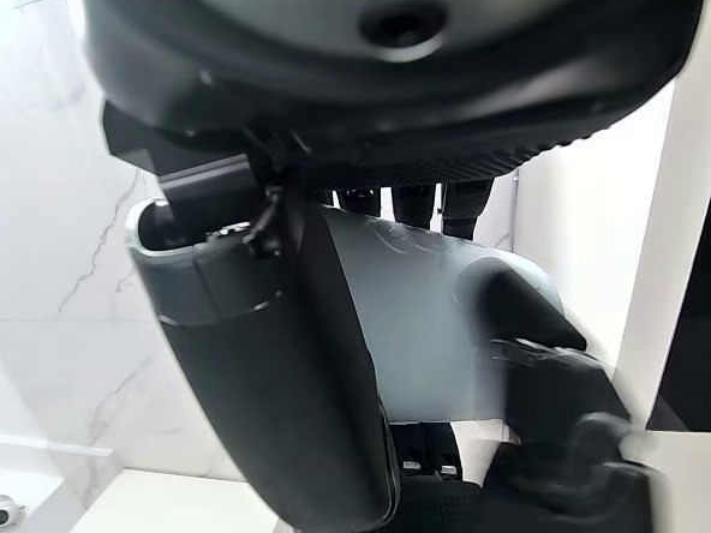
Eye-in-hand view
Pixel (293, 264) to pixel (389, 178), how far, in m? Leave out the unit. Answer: 0.034
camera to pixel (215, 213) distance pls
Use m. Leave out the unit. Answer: 0.060
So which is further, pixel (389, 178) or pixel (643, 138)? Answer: pixel (643, 138)
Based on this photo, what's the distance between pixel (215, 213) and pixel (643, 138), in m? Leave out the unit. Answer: 0.301
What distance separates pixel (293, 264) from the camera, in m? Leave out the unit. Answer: 0.060
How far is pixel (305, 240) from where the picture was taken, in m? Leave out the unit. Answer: 0.063
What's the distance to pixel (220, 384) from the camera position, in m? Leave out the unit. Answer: 0.063
